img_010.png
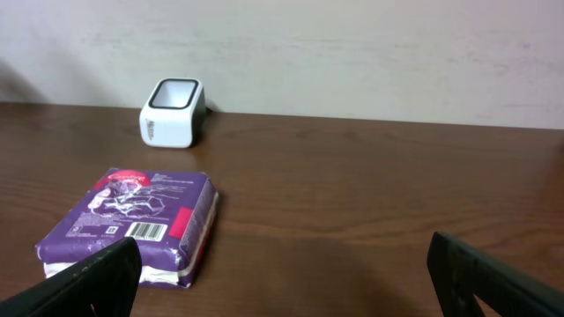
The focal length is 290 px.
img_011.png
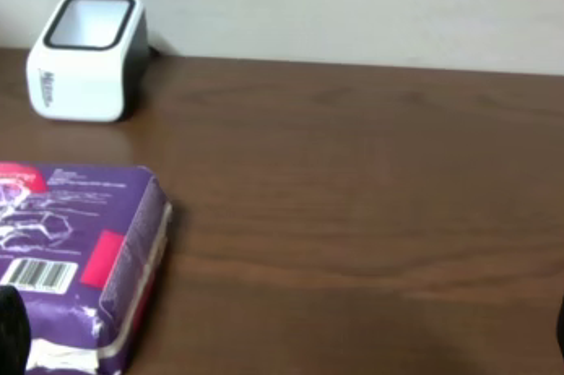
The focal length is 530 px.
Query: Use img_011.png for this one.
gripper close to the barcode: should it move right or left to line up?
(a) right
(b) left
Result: b
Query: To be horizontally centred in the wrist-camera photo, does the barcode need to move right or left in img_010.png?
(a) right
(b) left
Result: a
